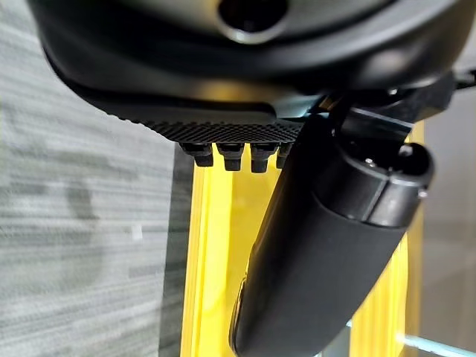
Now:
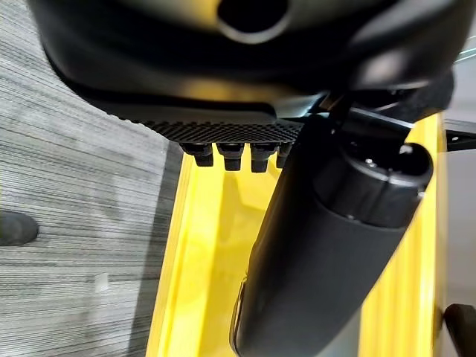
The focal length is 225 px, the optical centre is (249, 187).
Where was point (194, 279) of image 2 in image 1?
[219, 219]
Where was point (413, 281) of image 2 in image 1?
hidden
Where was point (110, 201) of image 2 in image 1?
[135, 163]
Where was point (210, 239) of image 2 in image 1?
[228, 188]
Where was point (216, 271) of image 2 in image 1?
[235, 214]
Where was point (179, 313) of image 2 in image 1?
[210, 246]
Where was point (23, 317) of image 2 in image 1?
[77, 262]
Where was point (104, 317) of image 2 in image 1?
[142, 261]
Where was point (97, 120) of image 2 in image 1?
hidden
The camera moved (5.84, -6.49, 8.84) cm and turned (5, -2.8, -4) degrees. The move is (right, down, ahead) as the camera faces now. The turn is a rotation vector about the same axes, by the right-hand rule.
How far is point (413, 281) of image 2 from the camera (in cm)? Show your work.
In image 1: hidden, so can't triangulate
Depth by eye ≈ 20.4 cm
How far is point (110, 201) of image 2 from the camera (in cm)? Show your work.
In image 1: (135, 163)
Lens distortion: small
Without the rotation = (135, 163) rotated by (-5, 2.8, 4) degrees = (150, 176)
Disparity in x = 150 − 110 = 40 px
Pixels from centre = 150 − 249 = -99 px
Depth = (focal length × move right − pixels from centre × move ahead) ÷ disparity = (225 × 5.84 − (-99) × 8.84) ÷ 40 = (1314 − (-875.16)) ÷ 40 = 2189.16 ÷ 40 = 54.7 cm
